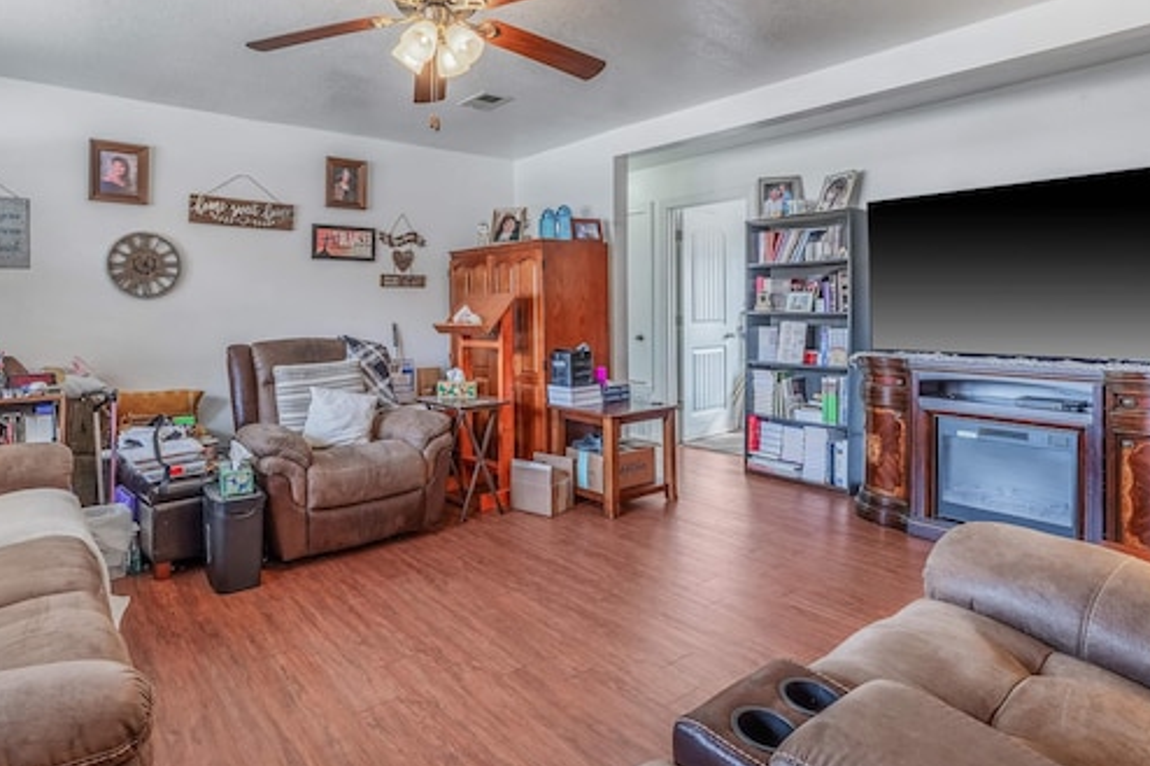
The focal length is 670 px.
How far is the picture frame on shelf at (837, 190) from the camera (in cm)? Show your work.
Edge pixels: (819, 190), (862, 190)
Real span ≈ 27.9 cm
Span in pixels = 862 − 819 = 43 px
Depth = focal length × real span ÷ span in pixels = 670 × 27.9 ÷ 43 = 434.7 cm
